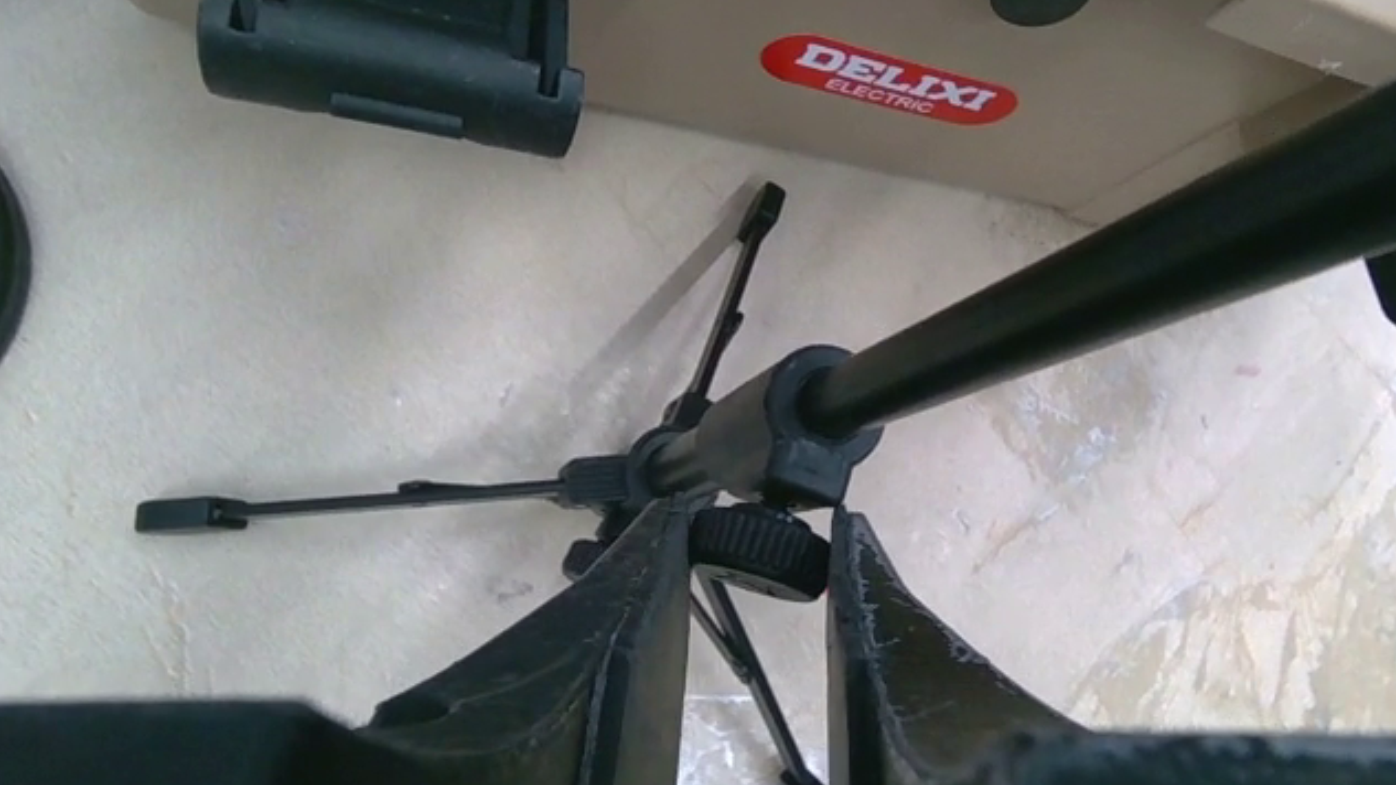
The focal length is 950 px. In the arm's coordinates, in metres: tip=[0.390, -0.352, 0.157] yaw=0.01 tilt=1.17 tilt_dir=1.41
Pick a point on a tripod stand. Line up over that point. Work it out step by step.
Tripod stand: at (755, 550)
Where the gripper would land: (762, 527)
Offset right in the picture ≈ -0.005 m
Offset up in the picture ≈ -0.005 m
Picture right, in the arm's axes = (cos(yaw), sin(yaw)) = (cos(0.01), sin(0.01)) = (1.000, 0.010)
Picture up, in the arm's axes = (-sin(yaw), cos(yaw)) = (-0.010, 1.000)
Move = offset right × picture right + offset up × picture up = -0.005 × (1.000, 0.010) + (-0.005) × (-0.010, 1.000) = (-0.005, -0.005) m
Target = tip + move = (0.390, -0.352) + (-0.005, -0.005) = (0.385, -0.357) m
Length of the move = √((-0.005)² + (-0.005)²) = 0.007 m
Lined up to begin with (within 0.02 m)? 0.007 < 0.02, so yes
